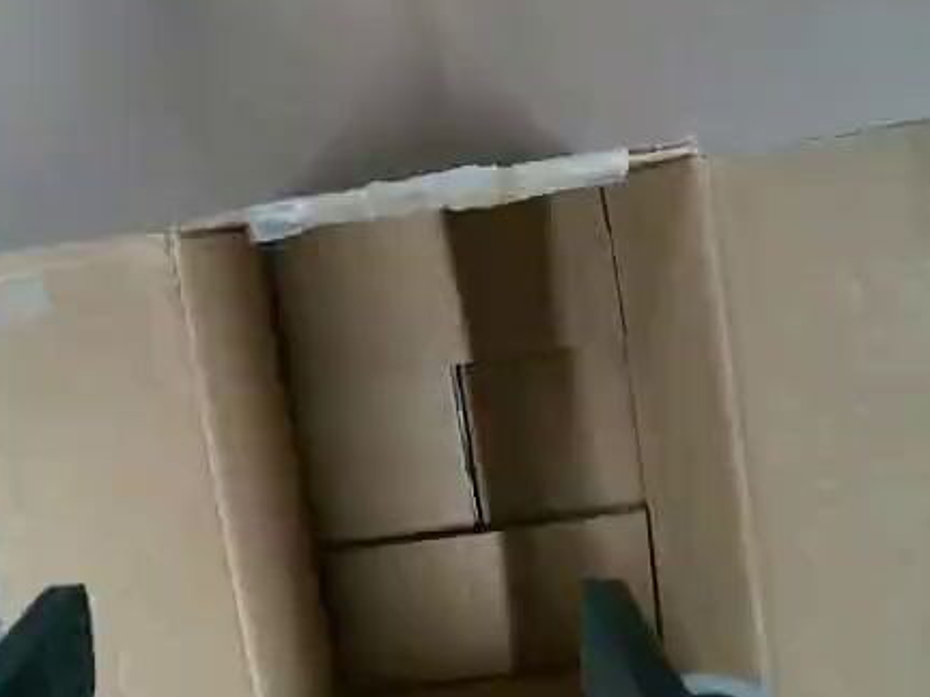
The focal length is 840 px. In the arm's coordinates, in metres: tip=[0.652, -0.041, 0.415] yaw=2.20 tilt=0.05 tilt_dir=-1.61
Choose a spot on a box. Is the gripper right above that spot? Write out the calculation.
Box: pixel (332, 442)
Spot straight below the gripper: (403, 323)
Offset right in the image ≈ -0.049 m
Offset up in the image ≈ -0.082 m
Image right, in the arm's axes = (cos(yaw), sin(yaw)) = (cos(2.20), sin(2.20)) = (-0.589, 0.808)
Image up, in the arm's axes = (-sin(yaw), cos(yaw)) = (-0.808, -0.589)
Move = offset right × image right + offset up × image up = -0.049 × (-0.589, 0.808) + (-0.082) × (-0.808, -0.589) = (0.095, 0.009) m
Target = tip + move = (0.652, -0.041) + (0.095, 0.009) = (0.747, -0.032) m
Length of the move = √(0.095² + 0.009²) = 0.095 m
Lined up (within 0.02 m)? 0.095 ≥ 0.02, so no
